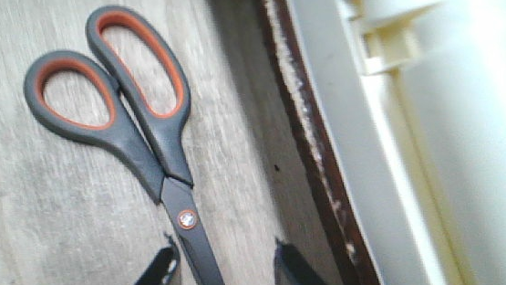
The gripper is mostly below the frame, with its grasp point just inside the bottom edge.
How far is it from the fingertips to the scissors (centimetres)? Just the number.

12.6

